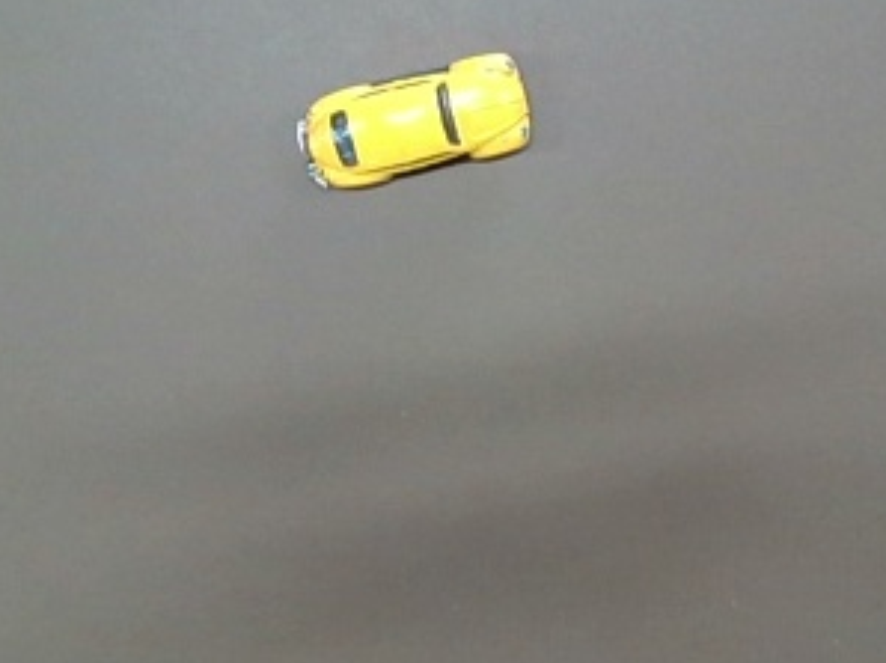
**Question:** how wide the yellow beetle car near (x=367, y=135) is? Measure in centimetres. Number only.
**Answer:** 4.3

